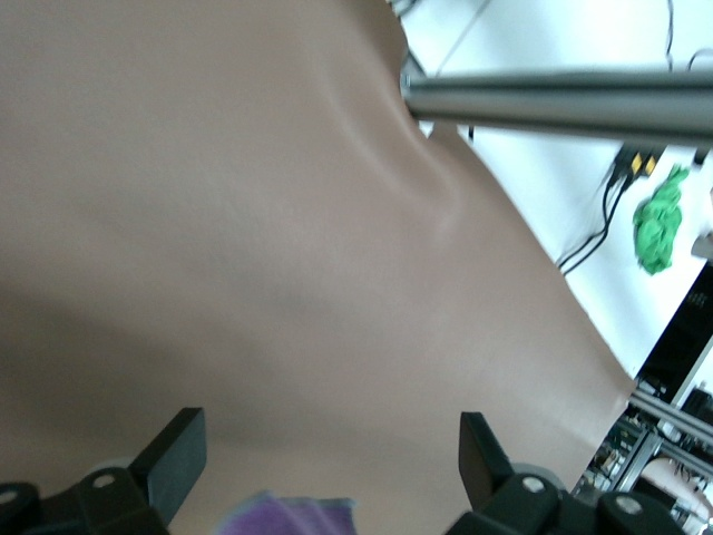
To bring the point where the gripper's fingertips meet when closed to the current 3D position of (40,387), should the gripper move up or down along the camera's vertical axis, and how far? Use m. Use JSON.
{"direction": "down", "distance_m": 0.035}

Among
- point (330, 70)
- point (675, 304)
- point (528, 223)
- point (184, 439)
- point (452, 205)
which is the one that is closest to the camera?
point (184, 439)

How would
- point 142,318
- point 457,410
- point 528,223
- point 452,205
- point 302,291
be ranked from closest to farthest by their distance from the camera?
point 142,318 < point 302,291 < point 452,205 < point 528,223 < point 457,410

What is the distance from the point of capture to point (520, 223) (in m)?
0.67

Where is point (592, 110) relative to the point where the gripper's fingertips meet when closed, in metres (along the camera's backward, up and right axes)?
(-0.136, 0.176, 0.173)

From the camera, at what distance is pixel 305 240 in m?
0.46

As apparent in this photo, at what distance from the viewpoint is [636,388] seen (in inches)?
48.69

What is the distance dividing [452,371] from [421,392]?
6.6 centimetres

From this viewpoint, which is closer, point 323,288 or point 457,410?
point 323,288

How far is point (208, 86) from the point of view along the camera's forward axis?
0.36 metres

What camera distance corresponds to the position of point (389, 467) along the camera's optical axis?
0.67 meters

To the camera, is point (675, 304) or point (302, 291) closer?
point (302, 291)

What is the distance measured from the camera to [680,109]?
0.25m

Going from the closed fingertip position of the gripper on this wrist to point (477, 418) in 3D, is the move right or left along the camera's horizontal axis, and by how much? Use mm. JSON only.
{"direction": "right", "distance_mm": 50}

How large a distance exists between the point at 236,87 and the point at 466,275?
1.321ft

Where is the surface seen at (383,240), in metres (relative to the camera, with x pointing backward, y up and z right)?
(-0.524, 0.039, 0.029)

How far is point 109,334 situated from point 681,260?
4.208 feet

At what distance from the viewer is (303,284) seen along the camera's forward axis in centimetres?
47.9

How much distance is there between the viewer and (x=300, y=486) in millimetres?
567

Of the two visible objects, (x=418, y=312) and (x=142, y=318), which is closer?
(x=142, y=318)

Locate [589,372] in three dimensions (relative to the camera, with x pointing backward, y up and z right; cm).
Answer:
(-100.3, -23.5, 53.7)

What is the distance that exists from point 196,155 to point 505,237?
0.46 meters

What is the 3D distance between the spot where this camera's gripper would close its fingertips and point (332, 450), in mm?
456

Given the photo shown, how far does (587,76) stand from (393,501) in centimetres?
65.5

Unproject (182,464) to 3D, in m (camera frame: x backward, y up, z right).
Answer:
(-0.131, -0.059, -0.054)

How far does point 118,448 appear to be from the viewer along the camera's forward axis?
41.5 centimetres

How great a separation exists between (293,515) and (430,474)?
0.57 meters
